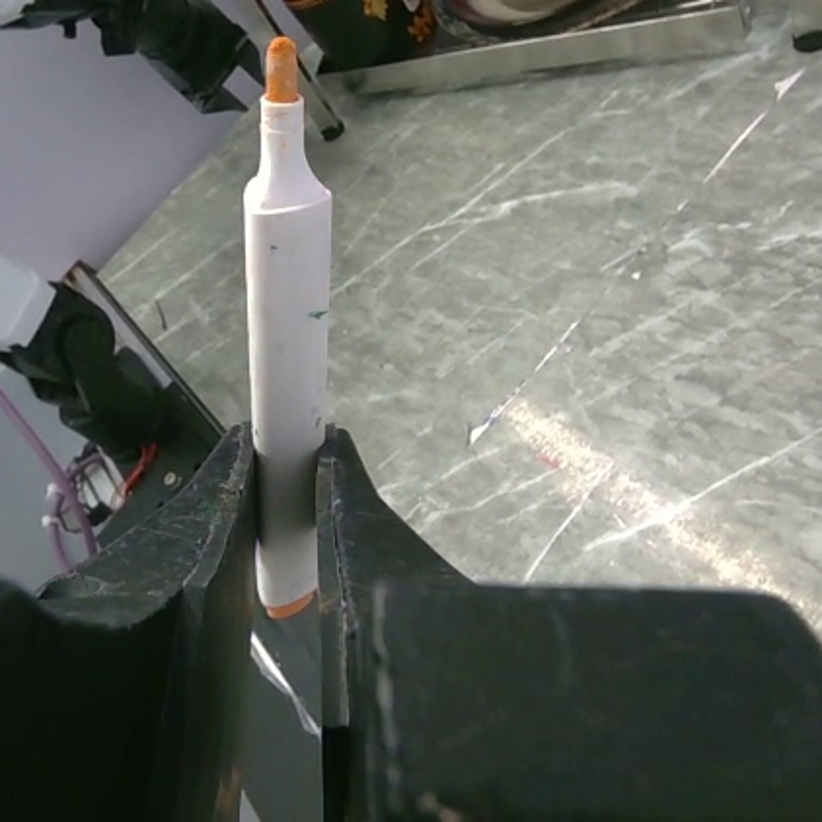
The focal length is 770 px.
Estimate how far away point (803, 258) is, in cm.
41.8
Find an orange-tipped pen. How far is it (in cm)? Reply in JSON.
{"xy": [283, 53], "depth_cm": 10.1}
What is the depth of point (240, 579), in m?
0.10
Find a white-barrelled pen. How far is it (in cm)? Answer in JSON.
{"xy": [287, 199], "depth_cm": 10.6}
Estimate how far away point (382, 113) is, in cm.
70.4
